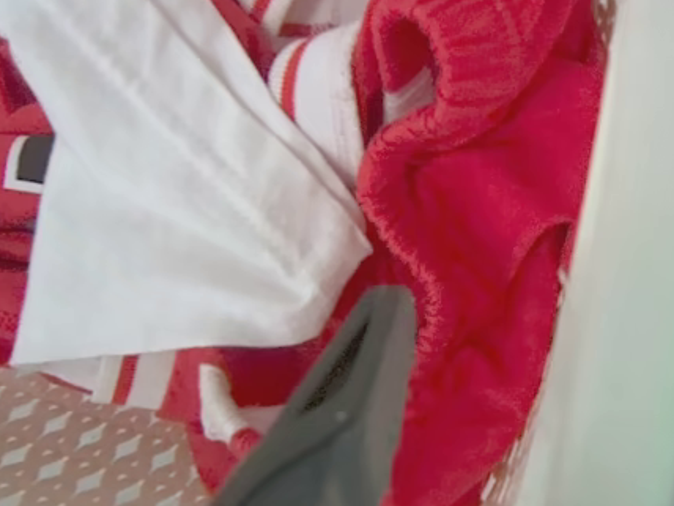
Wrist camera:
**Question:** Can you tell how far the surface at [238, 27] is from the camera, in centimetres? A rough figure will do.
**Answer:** Around 20 cm.

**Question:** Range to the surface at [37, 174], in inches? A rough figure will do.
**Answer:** Around 9 in.

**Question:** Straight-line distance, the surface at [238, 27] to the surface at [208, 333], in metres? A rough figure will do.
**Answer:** Around 0.07 m.

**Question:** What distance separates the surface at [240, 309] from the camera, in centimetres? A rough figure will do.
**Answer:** Around 20 cm.

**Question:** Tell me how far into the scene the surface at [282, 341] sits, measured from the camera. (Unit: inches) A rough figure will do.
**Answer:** Around 8 in.

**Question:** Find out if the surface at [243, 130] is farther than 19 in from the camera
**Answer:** No.

